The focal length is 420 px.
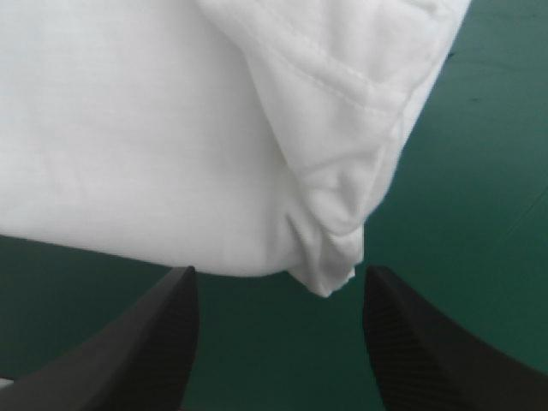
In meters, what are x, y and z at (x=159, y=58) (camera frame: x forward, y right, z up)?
(0.134, -0.036, 0.040)

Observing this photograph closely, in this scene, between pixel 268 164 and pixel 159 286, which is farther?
pixel 268 164

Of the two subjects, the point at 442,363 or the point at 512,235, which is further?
the point at 512,235

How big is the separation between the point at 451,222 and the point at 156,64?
0.384 ft

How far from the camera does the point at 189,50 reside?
13.3 cm

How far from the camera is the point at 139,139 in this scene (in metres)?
0.15

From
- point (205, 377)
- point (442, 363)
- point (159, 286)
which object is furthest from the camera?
point (205, 377)

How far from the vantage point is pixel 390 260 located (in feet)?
0.54

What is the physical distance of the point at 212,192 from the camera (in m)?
0.15

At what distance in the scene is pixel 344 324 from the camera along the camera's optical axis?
0.584ft

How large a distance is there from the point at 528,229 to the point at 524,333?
0.166ft

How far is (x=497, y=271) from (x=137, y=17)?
0.515 feet

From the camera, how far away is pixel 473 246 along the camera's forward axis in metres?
0.16

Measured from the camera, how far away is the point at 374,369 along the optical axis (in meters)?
0.11

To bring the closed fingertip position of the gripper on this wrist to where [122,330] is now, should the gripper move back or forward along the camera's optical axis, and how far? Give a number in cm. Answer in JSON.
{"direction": "back", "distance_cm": 3.7}

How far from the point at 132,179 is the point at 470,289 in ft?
0.45

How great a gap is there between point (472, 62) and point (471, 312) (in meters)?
0.10

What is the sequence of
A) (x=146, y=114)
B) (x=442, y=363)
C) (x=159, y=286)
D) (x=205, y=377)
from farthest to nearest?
(x=205, y=377) > (x=146, y=114) > (x=159, y=286) > (x=442, y=363)

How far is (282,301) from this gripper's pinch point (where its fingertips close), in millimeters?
54

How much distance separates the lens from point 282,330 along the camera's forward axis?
18.1 centimetres

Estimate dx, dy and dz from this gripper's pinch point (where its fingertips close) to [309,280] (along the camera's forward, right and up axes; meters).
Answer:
(0.030, 0.012, -0.002)

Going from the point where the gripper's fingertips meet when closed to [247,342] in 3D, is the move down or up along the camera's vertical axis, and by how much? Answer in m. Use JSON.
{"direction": "down", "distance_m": 0.036}

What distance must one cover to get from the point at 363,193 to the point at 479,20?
6.5cm

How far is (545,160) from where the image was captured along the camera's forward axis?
0.479ft

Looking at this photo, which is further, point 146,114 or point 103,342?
point 146,114

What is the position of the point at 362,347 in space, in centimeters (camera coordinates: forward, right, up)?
(18.3, 3.8, -6.9)

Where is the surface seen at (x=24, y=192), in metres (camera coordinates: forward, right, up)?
(0.154, -0.090, -0.002)
